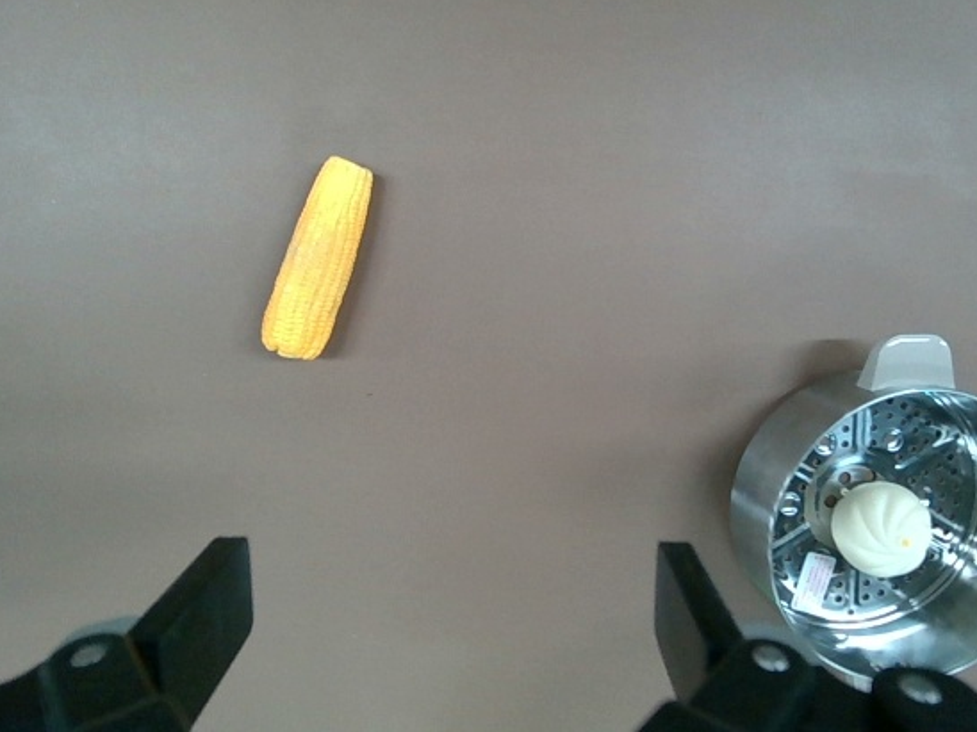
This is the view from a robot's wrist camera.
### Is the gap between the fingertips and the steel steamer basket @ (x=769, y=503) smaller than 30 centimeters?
No.

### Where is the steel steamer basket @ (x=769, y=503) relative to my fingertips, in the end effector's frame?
Right: 21.5 centimeters, down: 13.1 centimeters and forward: 34.6 centimeters.

